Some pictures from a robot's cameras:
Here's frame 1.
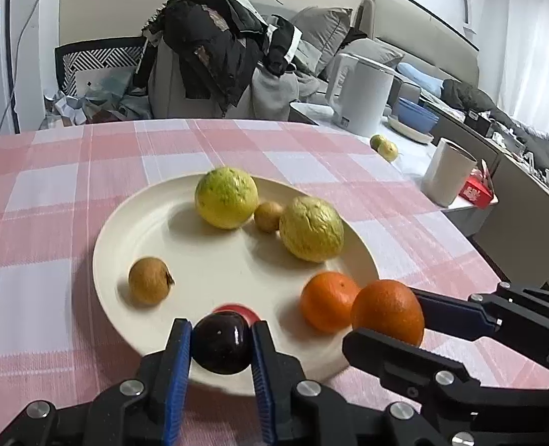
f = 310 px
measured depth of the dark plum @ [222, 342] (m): 0.108
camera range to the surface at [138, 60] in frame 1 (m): 1.459
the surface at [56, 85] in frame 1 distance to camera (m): 1.209
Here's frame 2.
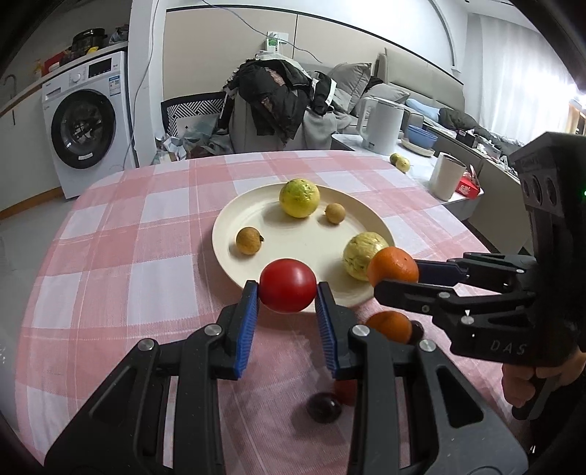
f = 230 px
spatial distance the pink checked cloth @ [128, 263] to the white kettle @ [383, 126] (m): 0.896
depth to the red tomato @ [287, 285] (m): 0.110
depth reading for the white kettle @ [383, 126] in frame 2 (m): 0.757
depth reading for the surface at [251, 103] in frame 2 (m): 0.935
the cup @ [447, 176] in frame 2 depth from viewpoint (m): 0.544
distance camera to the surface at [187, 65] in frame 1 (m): 0.925
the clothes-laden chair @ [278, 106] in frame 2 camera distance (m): 0.940
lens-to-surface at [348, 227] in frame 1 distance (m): 0.254
